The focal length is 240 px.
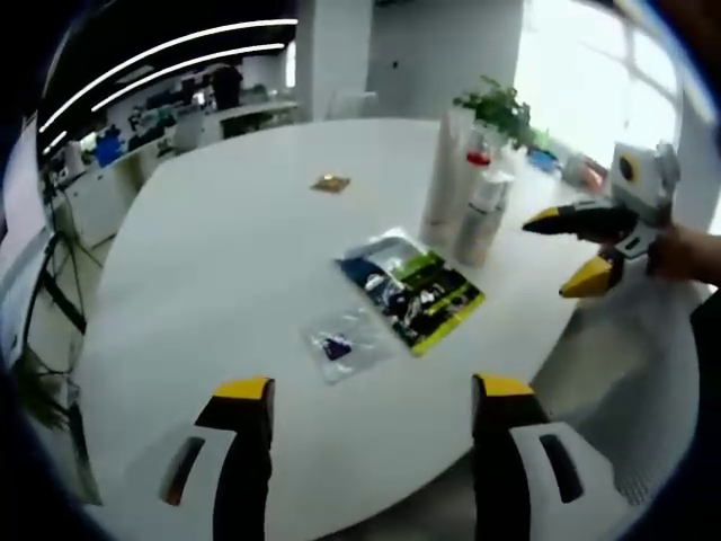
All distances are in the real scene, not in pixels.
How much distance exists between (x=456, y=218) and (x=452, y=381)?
0.697ft

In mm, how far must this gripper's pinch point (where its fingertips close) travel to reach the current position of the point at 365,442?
89

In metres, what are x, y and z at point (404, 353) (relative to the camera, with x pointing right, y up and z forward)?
(0.036, -0.078, 0.212)

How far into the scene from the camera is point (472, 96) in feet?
2.477

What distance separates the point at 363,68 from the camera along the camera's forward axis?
7.288 ft

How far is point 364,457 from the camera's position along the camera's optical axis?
14.3 centimetres

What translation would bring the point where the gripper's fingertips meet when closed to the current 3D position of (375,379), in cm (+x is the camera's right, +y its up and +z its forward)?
(1.1, -4.5, 6.9)

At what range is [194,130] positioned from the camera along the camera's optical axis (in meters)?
1.300

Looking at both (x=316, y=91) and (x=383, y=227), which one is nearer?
(x=383, y=227)

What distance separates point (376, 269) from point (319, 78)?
285.6cm

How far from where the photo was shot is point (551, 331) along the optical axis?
229 millimetres

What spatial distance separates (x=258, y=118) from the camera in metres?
2.511

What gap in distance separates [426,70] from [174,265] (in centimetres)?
328.7

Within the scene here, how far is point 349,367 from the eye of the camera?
19.9 centimetres

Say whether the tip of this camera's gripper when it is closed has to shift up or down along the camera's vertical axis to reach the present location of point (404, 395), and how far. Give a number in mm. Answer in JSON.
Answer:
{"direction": "down", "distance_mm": 57}

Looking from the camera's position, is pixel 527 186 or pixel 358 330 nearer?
pixel 358 330

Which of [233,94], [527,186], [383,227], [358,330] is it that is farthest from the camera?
[233,94]

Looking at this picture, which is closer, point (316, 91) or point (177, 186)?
point (177, 186)

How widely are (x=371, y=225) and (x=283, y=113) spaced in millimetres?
3269

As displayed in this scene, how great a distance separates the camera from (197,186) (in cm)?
45.9

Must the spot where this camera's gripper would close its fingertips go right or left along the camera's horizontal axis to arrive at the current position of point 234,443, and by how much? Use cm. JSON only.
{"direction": "left", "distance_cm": 4.1}

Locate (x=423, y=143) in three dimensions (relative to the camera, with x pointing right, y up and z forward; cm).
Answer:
(20.6, 45.6, 76.8)

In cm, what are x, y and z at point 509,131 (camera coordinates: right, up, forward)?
(59.0, 56.8, 73.3)

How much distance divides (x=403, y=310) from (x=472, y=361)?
0.293 ft

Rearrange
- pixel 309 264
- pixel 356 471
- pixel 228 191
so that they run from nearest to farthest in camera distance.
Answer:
pixel 356 471 → pixel 309 264 → pixel 228 191

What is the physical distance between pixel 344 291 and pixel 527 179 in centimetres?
79.0

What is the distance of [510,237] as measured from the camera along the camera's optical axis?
14.51 inches
